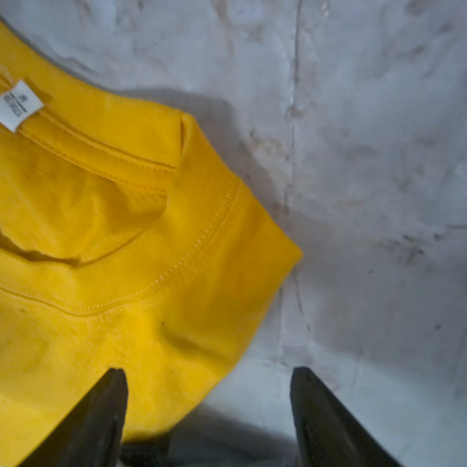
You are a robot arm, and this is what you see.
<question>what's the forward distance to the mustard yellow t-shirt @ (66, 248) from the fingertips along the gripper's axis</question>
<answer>The mustard yellow t-shirt is 3.4 cm ahead.</answer>
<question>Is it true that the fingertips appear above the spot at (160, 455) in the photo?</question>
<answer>Yep.</answer>
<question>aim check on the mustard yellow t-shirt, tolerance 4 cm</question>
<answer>nope</answer>
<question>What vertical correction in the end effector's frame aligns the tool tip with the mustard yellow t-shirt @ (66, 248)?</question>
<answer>You'd move 3.2 cm up.</answer>
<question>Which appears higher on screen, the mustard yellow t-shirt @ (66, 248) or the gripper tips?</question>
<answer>In the shot, the mustard yellow t-shirt @ (66, 248) appears higher than the gripper tips.</answer>
